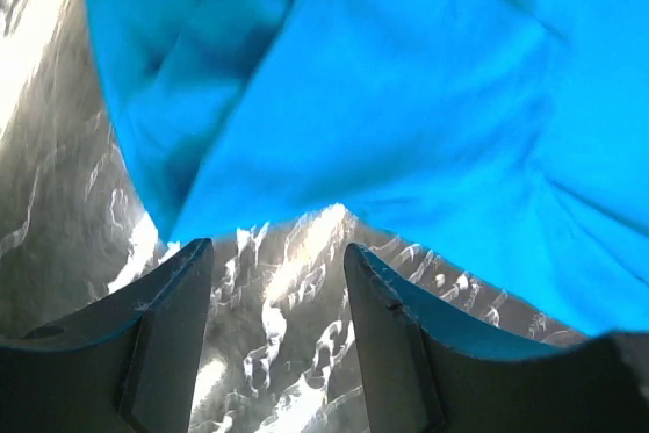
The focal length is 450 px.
Ignoring sideways offset, the teal cloth near (437, 73) is ahead of the fingertips along the tool axis by 12 cm.
Seen from the wrist camera, the teal cloth near (437, 73) is offset from the fingertips by 8 cm to the right.
